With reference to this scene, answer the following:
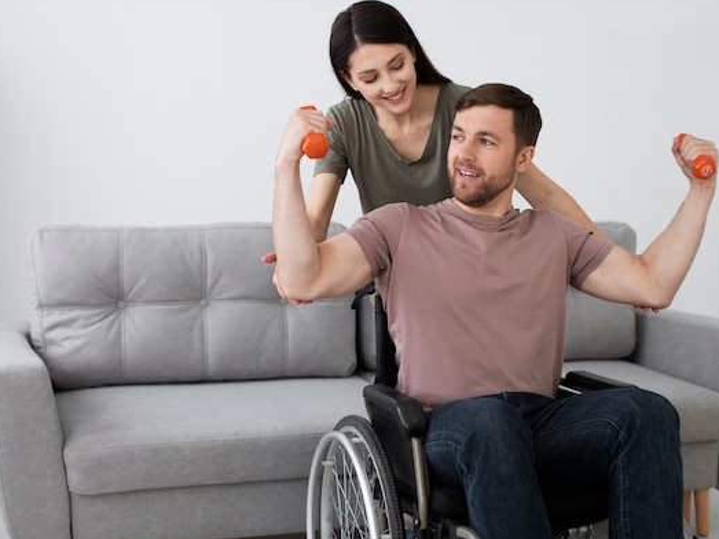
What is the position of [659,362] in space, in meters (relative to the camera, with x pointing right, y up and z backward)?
(0.96, -0.30, -3.20)

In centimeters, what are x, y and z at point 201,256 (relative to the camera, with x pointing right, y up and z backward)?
(-47, 4, -299)

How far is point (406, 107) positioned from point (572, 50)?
7.76 ft

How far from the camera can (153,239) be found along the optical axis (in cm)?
296

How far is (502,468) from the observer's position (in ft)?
5.49

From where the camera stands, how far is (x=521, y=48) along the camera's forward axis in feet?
13.6

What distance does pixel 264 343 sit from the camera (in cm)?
297

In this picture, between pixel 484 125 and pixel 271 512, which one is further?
pixel 271 512

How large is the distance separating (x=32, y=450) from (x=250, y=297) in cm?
88

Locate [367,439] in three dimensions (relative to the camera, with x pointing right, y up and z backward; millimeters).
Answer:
(15, -315, -1857)

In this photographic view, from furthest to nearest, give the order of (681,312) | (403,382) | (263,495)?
(681,312)
(263,495)
(403,382)

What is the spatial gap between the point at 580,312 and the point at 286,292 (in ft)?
5.54

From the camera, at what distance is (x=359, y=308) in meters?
3.16

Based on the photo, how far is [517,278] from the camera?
78.7 inches

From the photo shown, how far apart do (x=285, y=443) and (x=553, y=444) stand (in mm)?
834

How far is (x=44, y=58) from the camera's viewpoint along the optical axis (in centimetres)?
356

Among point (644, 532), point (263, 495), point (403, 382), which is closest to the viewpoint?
point (644, 532)

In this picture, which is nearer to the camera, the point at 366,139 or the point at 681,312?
the point at 366,139

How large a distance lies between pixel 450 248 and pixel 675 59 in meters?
2.83

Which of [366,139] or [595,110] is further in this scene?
[595,110]

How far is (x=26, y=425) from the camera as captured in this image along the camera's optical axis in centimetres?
230

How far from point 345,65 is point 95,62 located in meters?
1.79

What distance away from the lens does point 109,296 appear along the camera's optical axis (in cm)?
290
